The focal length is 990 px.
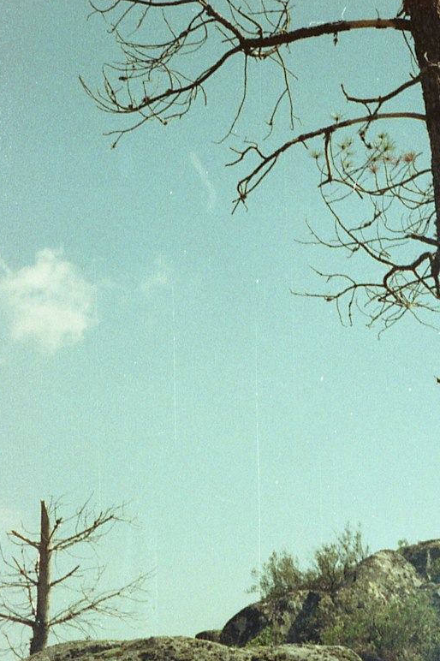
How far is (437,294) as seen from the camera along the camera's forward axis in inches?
356

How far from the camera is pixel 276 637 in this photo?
13.6 meters

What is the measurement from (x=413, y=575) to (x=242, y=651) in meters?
6.48

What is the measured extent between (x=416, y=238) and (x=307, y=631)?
685 centimetres

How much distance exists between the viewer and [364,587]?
47.6 feet

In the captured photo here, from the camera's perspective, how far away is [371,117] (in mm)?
8777

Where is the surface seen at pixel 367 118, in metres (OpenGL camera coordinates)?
(1.28, 1.85, -8.81)

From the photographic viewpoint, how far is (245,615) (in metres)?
14.4

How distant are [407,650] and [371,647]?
61 cm

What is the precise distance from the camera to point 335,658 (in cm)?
913

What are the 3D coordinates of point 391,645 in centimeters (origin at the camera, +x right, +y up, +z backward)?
(193, -357, -1137)

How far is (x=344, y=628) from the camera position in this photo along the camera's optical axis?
1253 cm

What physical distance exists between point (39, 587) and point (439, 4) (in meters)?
12.5

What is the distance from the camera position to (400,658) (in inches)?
431

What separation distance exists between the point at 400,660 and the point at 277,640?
114 inches

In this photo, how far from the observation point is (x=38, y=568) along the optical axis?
1744 centimetres

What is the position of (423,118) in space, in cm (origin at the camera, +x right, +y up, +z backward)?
(169, 177, -845)

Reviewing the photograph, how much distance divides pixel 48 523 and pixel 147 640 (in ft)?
28.1
